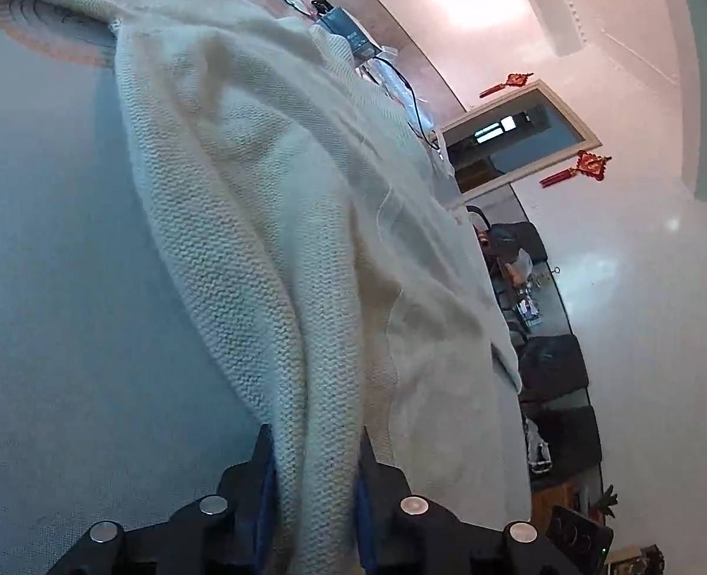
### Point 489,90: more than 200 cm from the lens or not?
yep

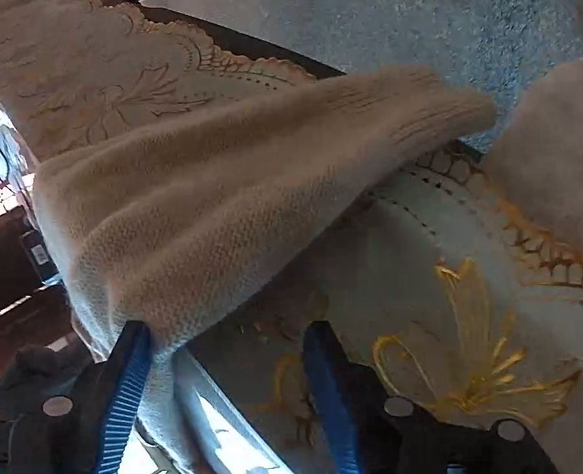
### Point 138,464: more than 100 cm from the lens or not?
yep

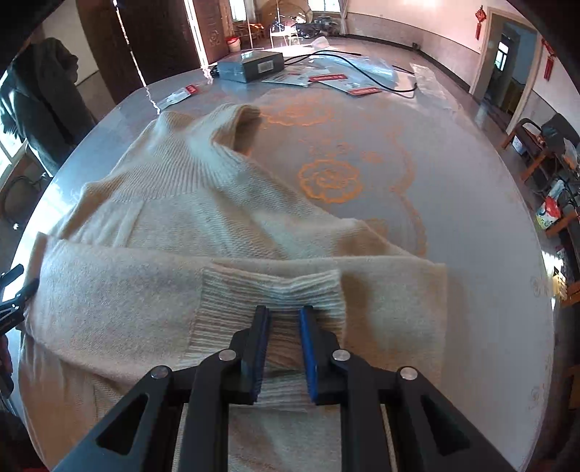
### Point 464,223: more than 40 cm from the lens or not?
nope

